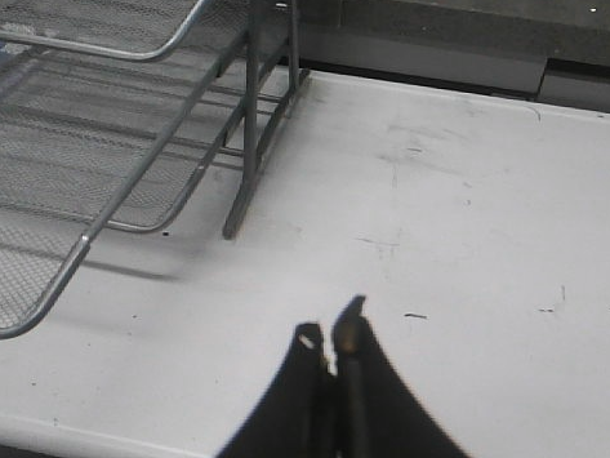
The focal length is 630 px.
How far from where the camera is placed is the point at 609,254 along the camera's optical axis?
510 millimetres

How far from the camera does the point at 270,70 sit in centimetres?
58.4

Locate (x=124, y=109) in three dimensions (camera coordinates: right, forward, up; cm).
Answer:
(-17.3, 61.0, 11.5)

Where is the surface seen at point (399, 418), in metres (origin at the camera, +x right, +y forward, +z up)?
(0.012, 0.081, -0.024)

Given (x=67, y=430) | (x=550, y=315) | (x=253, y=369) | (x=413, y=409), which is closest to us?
(x=413, y=409)

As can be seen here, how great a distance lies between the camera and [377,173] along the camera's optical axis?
0.578 meters

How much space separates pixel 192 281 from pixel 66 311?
3.32 inches

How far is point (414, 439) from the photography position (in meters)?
0.076

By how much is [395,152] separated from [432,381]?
0.856ft

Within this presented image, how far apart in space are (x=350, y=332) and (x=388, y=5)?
1.963 feet

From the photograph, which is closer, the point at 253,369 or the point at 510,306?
the point at 253,369

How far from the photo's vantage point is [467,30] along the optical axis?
0.648 metres

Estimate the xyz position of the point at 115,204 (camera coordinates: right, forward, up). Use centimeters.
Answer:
(-10.3, 35.0, 1.4)

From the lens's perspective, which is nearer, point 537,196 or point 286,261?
point 286,261

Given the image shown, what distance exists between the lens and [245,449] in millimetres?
76

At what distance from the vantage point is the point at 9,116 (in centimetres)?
58.1

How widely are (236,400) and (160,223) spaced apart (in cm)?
12.8

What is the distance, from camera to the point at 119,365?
0.403m

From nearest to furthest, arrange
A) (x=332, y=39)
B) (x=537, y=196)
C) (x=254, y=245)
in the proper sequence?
(x=254, y=245), (x=537, y=196), (x=332, y=39)

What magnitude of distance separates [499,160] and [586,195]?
0.083m

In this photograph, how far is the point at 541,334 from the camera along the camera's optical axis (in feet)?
1.448

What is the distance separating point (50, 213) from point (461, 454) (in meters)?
0.437

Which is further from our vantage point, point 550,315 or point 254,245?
point 254,245
